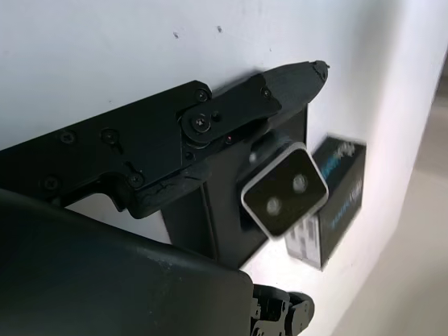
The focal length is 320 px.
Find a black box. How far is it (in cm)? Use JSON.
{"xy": [311, 242], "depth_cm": 28.6}
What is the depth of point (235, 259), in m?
0.171
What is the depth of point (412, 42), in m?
0.419
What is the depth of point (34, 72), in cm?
10.6
